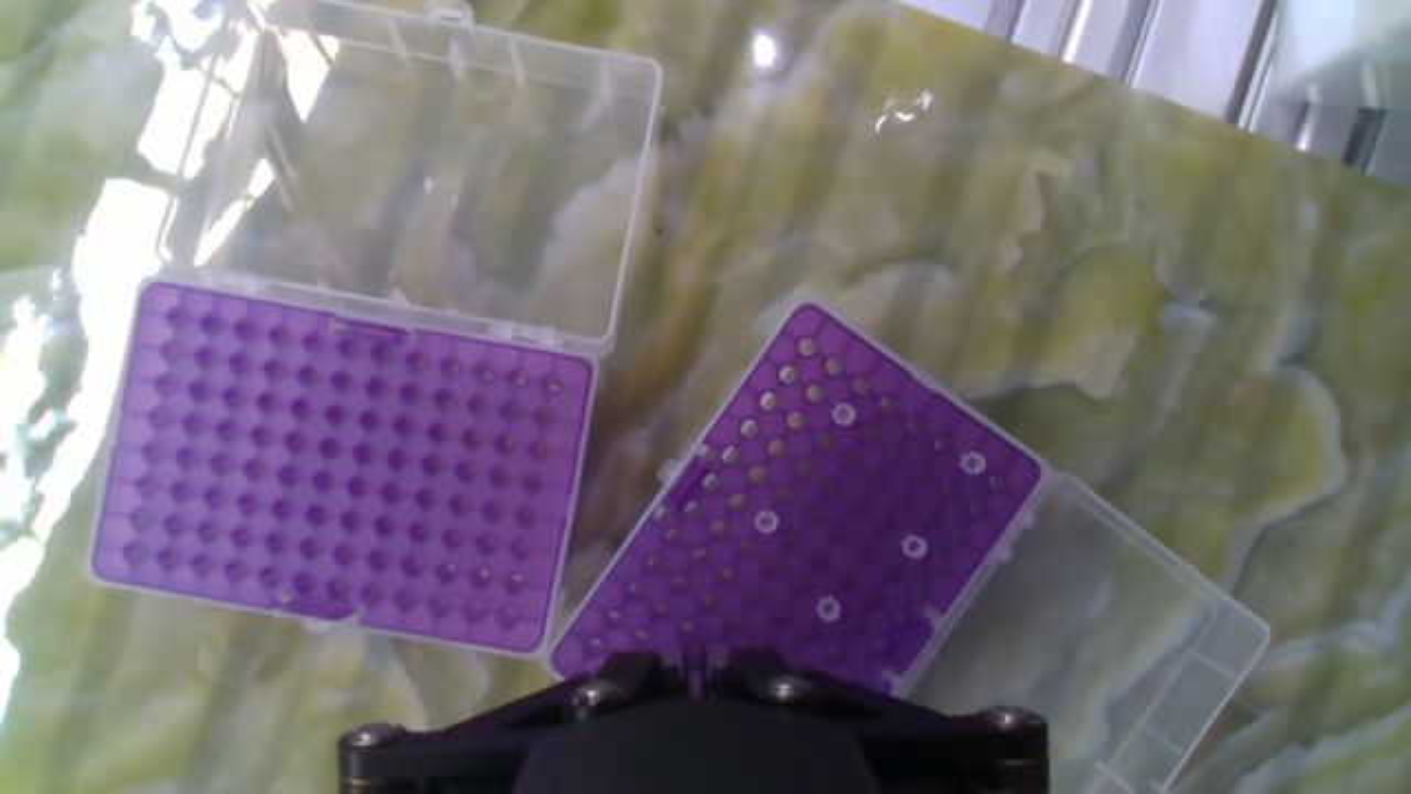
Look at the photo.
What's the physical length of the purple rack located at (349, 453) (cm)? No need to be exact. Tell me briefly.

Looks like 12 cm.

